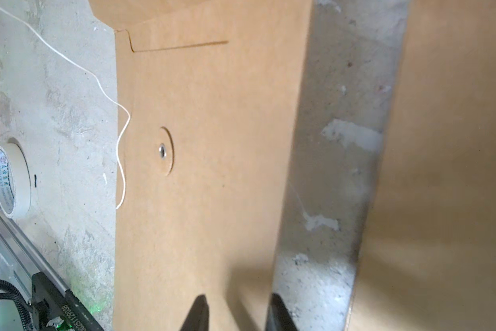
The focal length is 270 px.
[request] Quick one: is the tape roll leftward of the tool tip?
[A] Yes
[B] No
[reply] [A]
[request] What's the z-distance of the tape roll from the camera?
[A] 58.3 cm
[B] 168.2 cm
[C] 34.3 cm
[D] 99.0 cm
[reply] [C]
